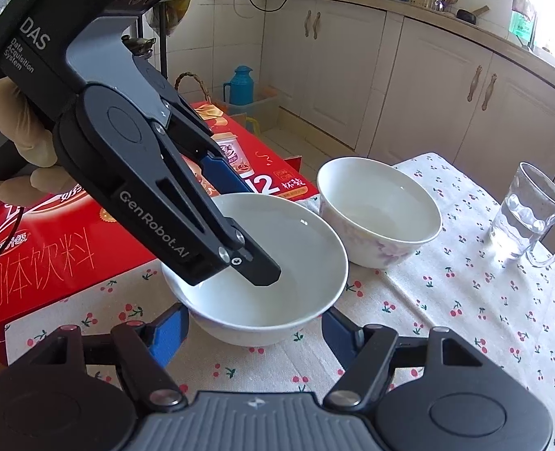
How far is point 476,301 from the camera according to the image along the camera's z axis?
0.235 m

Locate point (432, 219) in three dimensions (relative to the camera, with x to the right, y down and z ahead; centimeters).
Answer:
(13.1, -0.6, 23.2)

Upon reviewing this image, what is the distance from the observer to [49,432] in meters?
0.034

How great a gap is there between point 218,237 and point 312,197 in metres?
0.195

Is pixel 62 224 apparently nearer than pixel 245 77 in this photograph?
Yes

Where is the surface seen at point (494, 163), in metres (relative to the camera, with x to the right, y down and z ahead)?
(0.767, -0.226, 0.852)

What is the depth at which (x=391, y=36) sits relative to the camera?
96.2cm

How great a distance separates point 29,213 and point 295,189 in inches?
12.86

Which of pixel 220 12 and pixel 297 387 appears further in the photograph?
pixel 220 12

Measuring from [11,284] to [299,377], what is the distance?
0.893ft

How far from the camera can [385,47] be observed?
1.009 meters

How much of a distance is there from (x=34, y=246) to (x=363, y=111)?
1296 mm

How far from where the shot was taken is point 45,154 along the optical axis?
98 millimetres

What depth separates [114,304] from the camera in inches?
7.50

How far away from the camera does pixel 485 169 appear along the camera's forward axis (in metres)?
0.890

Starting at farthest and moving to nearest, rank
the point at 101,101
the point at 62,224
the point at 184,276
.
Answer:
the point at 62,224, the point at 184,276, the point at 101,101

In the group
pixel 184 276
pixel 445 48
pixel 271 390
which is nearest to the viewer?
pixel 184 276

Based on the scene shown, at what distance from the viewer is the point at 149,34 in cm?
111.7

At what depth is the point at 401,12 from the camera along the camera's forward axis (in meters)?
0.854

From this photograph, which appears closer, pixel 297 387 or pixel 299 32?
pixel 297 387

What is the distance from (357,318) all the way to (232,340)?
0.391ft

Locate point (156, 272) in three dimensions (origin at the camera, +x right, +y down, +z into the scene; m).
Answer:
(-0.091, 0.035, 0.215)

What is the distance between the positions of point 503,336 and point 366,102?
47.02 inches
